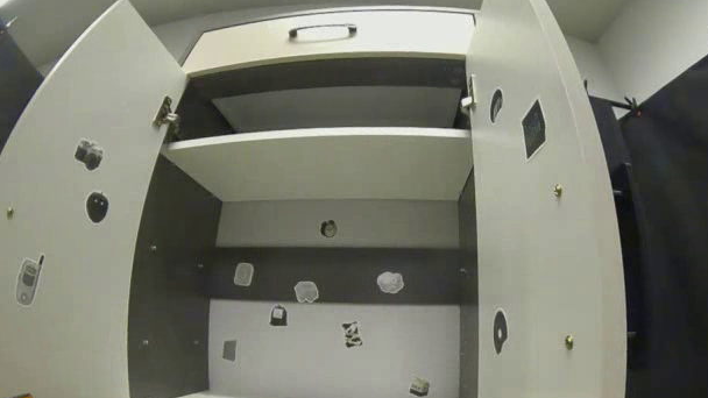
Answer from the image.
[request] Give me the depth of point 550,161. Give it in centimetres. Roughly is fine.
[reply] 22cm
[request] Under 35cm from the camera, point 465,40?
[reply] No
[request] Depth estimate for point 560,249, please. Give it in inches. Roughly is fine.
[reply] 7in
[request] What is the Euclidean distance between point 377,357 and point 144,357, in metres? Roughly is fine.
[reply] 0.42m
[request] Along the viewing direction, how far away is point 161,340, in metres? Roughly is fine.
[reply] 0.51m
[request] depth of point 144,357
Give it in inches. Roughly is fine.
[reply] 18in
